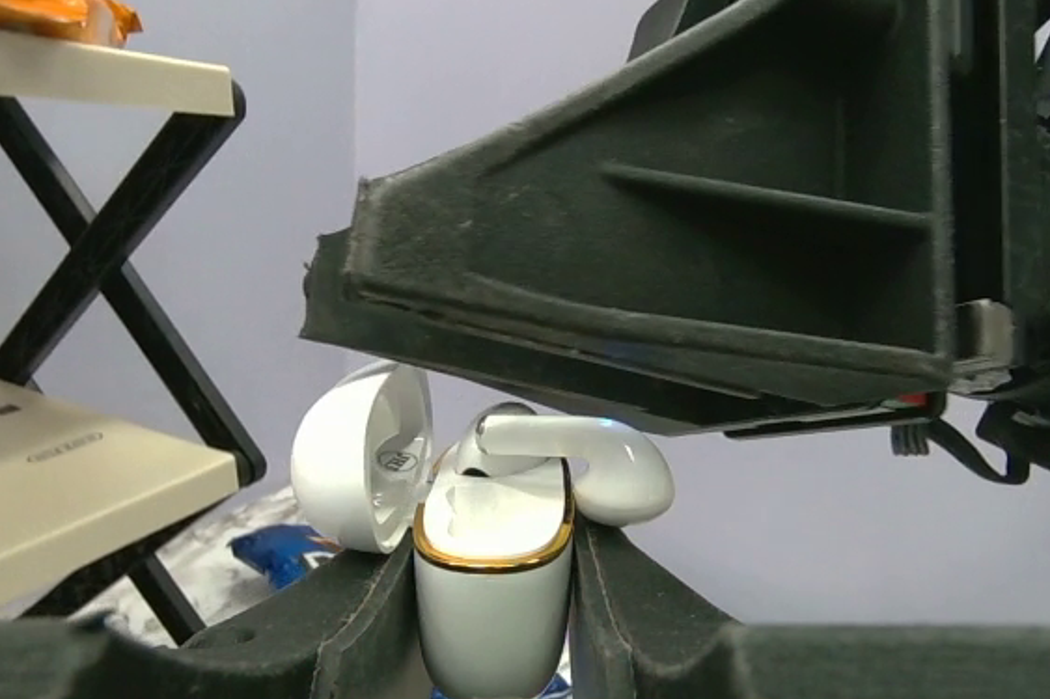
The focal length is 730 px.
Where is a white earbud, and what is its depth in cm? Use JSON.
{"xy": [627, 485], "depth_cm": 10.8}
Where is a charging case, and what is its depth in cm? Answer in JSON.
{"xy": [495, 541], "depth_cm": 9.7}
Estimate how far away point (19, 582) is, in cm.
30.8
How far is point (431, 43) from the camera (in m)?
0.75
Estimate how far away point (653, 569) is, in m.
0.10
